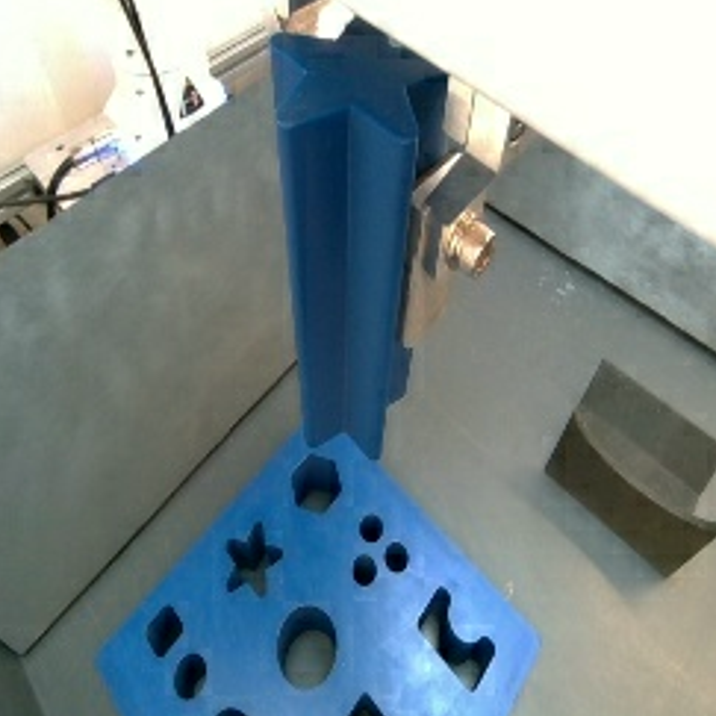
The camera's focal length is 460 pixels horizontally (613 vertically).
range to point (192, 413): 44 cm
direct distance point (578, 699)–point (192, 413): 38 cm
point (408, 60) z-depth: 10 cm
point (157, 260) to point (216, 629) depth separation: 9 cm
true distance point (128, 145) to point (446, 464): 46 cm
